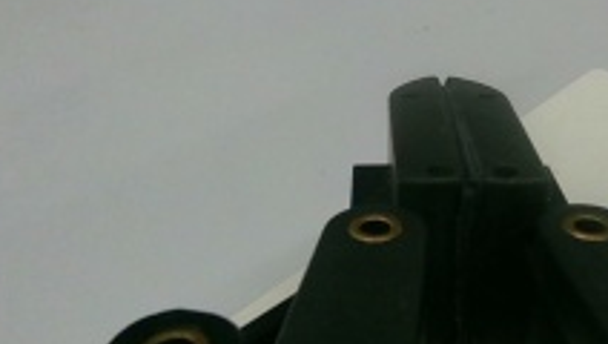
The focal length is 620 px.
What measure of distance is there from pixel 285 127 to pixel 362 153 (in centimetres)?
2.7

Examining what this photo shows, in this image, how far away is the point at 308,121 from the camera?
0.605 ft

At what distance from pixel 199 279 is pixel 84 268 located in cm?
3.3

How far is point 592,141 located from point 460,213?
57 millimetres

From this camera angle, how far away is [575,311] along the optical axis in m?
0.064

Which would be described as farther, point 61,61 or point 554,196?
point 61,61

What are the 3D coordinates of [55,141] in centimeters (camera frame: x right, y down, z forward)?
(-7.5, -0.9, 20.6)

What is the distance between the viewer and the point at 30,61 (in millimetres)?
239

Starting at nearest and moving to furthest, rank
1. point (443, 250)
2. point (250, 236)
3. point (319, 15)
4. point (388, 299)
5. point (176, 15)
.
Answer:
point (388, 299) < point (443, 250) < point (250, 236) < point (319, 15) < point (176, 15)

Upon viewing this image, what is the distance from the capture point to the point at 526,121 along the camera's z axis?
0.130m

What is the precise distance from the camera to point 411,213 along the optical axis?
0.264 feet

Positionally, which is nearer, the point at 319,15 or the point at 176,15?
the point at 319,15

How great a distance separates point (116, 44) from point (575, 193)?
0.174m

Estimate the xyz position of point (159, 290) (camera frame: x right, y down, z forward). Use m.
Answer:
(-0.035, 0.029, 0.160)

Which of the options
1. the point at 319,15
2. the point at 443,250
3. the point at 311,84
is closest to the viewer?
the point at 443,250

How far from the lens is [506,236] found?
0.271 feet

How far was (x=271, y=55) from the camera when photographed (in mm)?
208

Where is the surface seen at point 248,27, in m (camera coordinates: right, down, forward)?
(-0.019, -0.050, 0.221)

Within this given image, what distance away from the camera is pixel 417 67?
0.613ft

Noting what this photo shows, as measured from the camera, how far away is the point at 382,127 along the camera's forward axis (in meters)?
0.175

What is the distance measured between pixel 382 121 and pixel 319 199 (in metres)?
0.031

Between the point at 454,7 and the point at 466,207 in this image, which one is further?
the point at 454,7
